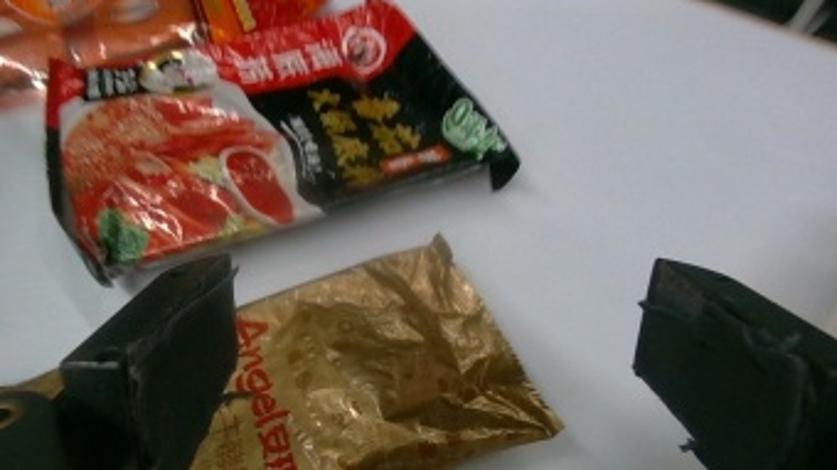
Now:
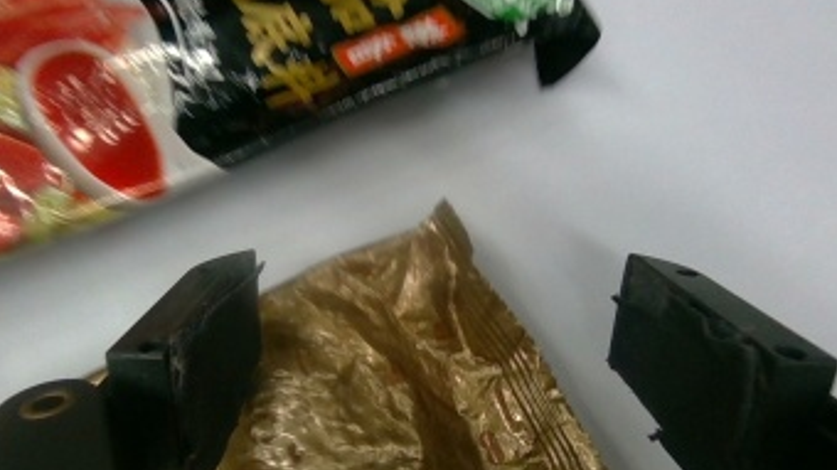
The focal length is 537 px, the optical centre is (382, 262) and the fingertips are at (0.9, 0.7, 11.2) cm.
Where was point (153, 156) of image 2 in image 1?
[287, 204]
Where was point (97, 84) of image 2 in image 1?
[258, 168]
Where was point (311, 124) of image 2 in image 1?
[370, 194]
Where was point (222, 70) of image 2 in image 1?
[322, 166]
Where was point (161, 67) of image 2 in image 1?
[290, 162]
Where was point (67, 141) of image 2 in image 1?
[243, 192]
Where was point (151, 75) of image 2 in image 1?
[285, 165]
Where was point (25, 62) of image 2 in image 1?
[222, 154]
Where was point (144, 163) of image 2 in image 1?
[282, 207]
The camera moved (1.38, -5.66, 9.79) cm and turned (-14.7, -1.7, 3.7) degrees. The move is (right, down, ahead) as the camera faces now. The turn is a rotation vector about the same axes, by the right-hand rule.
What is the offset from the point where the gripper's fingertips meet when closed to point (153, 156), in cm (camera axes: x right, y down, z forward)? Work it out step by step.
Same point in image 1: (287, 204)
Lens distortion: small
With the camera's turn undone = (287, 204) rotated by (14.7, 1.7, -3.7) degrees = (290, 64)
Parallax in x = 290 - 153 = 137 px
Pixels from centre = 290 - 382 = -92 px
Depth = (focal length * move right - pixels from centre * move ahead) / parallax = (537 * 1.38 - (-92) * 9.79) / 137 = (741.06 - (-900.68)) / 137 = 1641.74 / 137 = 12.0 cm
Right of the camera = (x - centre x) * depth / focal length = (153 - 382) * 12.0 / 537 = -5.1 cm
Down from the camera = (y - centre y) * depth / focal length = (156 - 262) * 12.0 / 537 = -2.4 cm
From the fingertips = (right, down, depth) - fingertips = (-5.1, -2.4, 12.0) - (0.9, 0.7, 11.2) = (-6.0, -3.1, 0.8) cm
Between the fingers? no
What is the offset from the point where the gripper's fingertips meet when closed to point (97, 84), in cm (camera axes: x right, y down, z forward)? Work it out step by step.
Same point in image 1: (258, 168)
Lens distortion: small
With the camera's turn undone = (258, 168) rotated by (14.7, 1.7, -3.7) degrees = (255, 26)
Parallax in x = 255 - 97 = 158 px
Pixels from centre = 255 - 382 = -127 px
Depth = (focal length * move right - pixels from centre * move ahead) / parallax = (537 * 1.38 - (-127) * 9.79) / 158 = (741.06 - (-1243.33)) / 158 = 1984.39 / 158 = 12.6 cm
Right of the camera = (x - centre x) * depth / focal length = (97 - 382) * 12.6 / 537 = -6.7 cm
Down from the camera = (y - centre y) * depth / focal length = (84 - 262) * 12.6 / 537 = -4.2 cm
From the fingertips = (right, down, depth) - fingertips = (-6.7, -4.2, 12.6) - (0.9, 0.7, 11.2) = (-7.6, -4.9, 1.4) cm
Between the fingers? no
